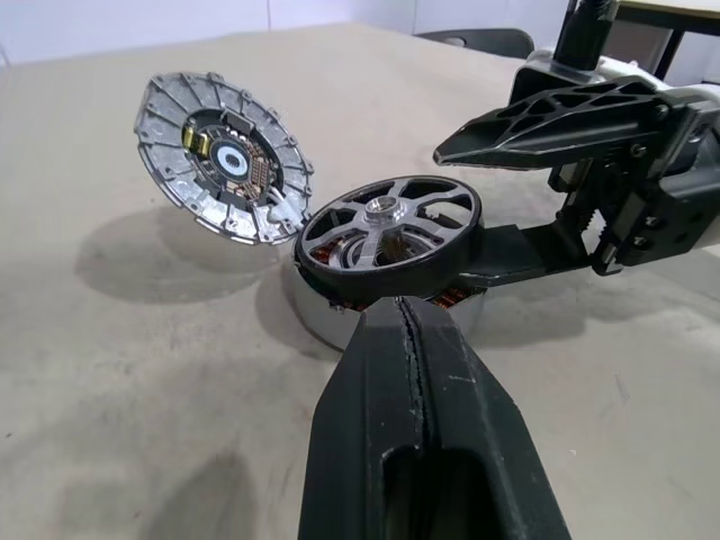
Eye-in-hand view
Input: From the camera, how far is the surface at (399, 386)? Give it in cm. Leave out the unit.
Output: 6.6
Input: Work out how far the surface at (246, 368) is from the camera's viewpoint. Give it in cm. Leave out the unit.
Output: 17.7
Input: Depth estimate for the surface at (523, 366), please. Give it in cm. Leave out the unit.
Output: 18.4
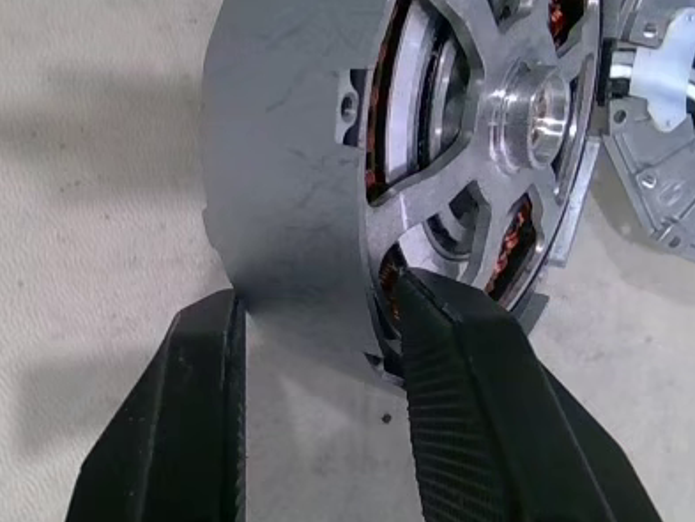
Input: From the camera, how far is the surface at (197, 496)? Give it in cm. Leave out the unit.
Output: 6.2
Input: Work out how far the surface at (437, 455) is from the camera's viewpoint. Give it in cm. Leave out the unit.
Output: 8.0
Input: Depth estimate for the surface at (490, 315), please. Give it in cm. Leave out the unit.
Output: 8.4
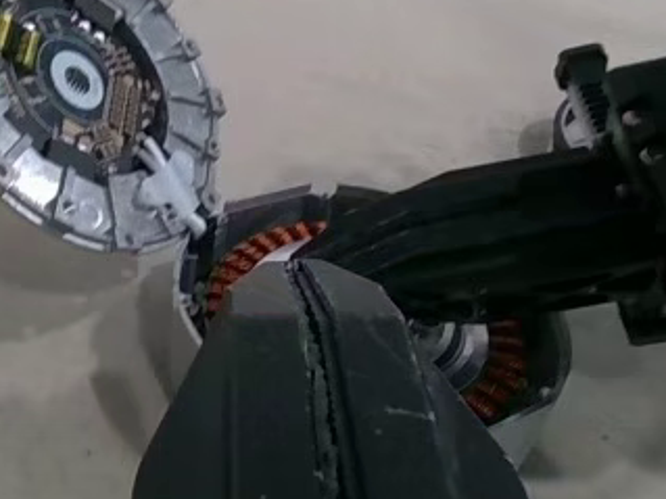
Input: From the camera, how far is the surface at (305, 255)? Give it in cm. Leave out the unit.
Output: 18.3
Input: Work out how far the surface at (391, 456) is from the camera's viewpoint. Give it in cm. Leave out the unit.
Output: 6.6
Input: Depth estimate for the surface at (301, 318), please. Give it in cm. Leave out the unit.
Output: 8.1
